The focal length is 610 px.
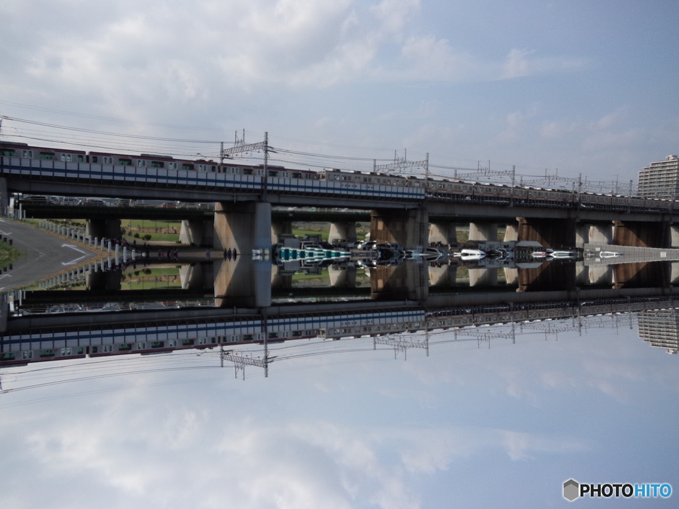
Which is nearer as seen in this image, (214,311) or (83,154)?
(214,311)

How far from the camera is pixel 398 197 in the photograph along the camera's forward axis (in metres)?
78.2

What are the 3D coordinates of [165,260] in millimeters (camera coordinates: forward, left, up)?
(62625, 17751, -575)

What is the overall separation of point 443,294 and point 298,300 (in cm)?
952

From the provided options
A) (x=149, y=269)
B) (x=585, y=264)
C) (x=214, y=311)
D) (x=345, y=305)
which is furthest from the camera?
(x=585, y=264)

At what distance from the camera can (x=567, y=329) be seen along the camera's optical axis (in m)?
23.2

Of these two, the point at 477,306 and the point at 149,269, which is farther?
the point at 149,269

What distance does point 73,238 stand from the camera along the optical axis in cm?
6225

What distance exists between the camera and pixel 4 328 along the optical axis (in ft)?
61.8

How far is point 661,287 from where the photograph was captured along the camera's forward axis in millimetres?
39281

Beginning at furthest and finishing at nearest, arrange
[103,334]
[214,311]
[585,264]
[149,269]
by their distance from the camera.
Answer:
1. [585,264]
2. [149,269]
3. [214,311]
4. [103,334]

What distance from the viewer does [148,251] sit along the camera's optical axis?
7569 cm

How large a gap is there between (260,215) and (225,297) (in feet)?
114

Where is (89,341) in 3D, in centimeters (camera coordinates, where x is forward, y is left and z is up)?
(1833, 747, -260)

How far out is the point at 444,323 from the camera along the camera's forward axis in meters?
25.2

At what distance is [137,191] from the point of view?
5959 centimetres

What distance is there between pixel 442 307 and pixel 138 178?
3731cm

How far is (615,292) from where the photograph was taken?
37.0 meters

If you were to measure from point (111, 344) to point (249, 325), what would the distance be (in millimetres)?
5655

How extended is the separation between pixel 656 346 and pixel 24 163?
5044 centimetres

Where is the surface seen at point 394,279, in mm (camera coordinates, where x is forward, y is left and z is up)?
(43406, -3914, -1758)

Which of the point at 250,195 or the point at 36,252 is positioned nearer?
the point at 36,252

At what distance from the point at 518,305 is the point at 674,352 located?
1513 cm
